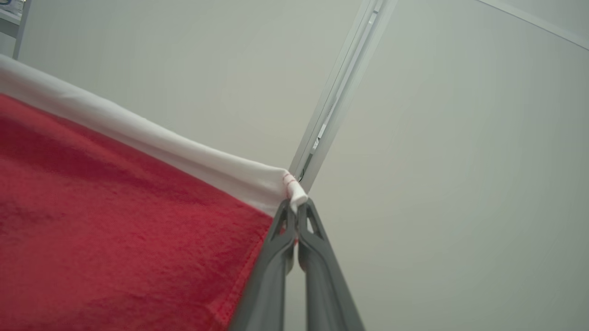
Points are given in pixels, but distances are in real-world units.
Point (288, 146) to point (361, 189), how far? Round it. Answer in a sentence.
I'd say 22 centimeters.
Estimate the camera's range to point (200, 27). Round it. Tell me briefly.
About 64 centimeters.
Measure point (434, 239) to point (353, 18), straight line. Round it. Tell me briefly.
Estimated: 58 centimeters.
